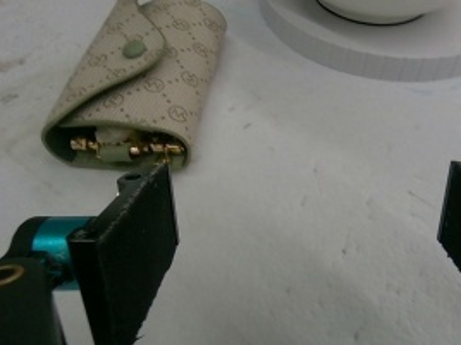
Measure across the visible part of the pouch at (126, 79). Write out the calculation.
Physical size ≈ 5.6 cm
Endpoints: (78, 66), (204, 102)
Size in the image = sqrt((204 - 78)^2 + (102 - 66)^2) = 131 px
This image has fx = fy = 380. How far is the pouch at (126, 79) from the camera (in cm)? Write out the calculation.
Depth = focal length * physical size / size in the image = 380 * 5.6 / 131 = 16.2 cm
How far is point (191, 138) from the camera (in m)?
0.161
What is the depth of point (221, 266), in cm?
14.2
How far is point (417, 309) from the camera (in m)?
0.134
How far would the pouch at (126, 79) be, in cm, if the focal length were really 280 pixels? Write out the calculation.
Depth = focal length * physical size / size in the image = 280 * 5.6 / 131 = 12.0 cm
